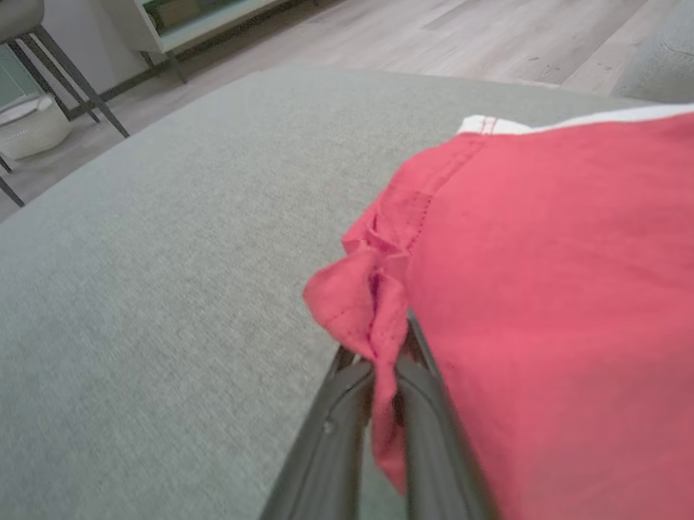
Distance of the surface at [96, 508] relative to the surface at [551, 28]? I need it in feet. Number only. 5.4
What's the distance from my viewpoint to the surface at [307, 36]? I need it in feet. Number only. 6.2
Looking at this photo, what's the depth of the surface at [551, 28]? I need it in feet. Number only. 4.1
